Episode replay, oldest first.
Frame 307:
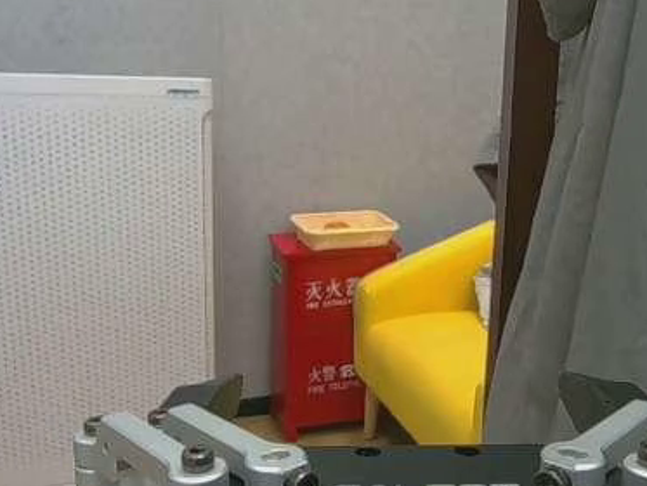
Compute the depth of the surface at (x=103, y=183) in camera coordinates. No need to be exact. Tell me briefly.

1.3 m or so.

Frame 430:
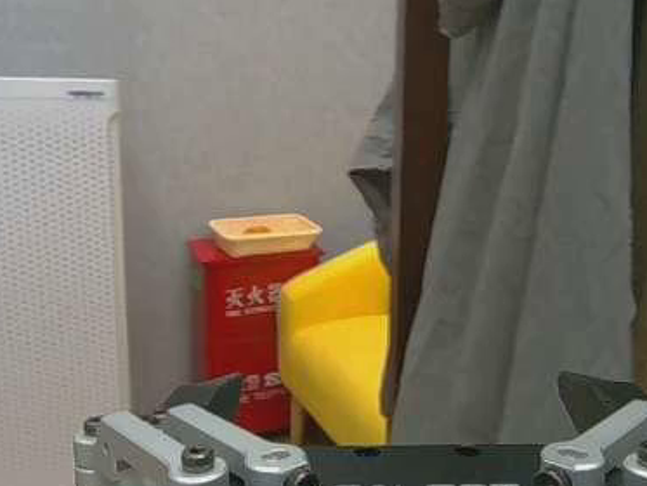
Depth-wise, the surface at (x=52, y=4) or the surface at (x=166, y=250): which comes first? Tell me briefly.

Closer: the surface at (x=52, y=4)

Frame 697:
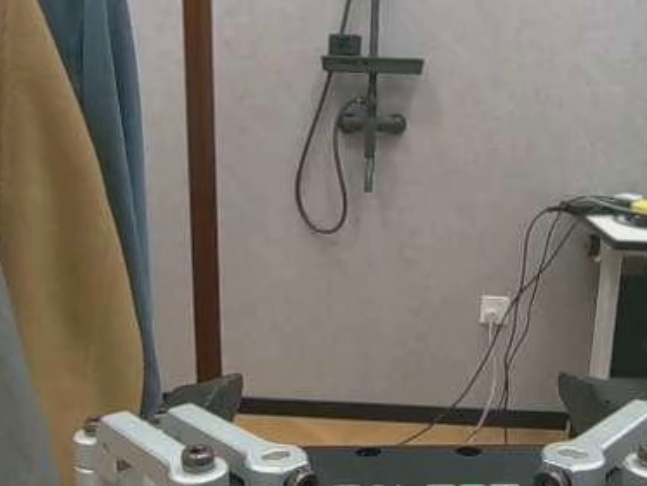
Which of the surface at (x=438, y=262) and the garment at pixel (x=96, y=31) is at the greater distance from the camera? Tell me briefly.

The surface at (x=438, y=262) is deeper.

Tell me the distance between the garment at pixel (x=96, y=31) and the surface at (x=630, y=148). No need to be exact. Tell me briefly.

Just about 1.5 m.

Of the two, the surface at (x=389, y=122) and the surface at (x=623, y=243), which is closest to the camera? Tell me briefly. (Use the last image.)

The surface at (x=623, y=243), I think.

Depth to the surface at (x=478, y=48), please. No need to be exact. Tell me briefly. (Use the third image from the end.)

Depth: 1.6 m.

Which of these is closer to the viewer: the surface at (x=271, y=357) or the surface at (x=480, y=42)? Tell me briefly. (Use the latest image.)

I'd say the surface at (x=480, y=42).

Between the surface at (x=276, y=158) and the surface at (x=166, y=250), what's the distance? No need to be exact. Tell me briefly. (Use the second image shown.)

Somewhere around 0.3 m.

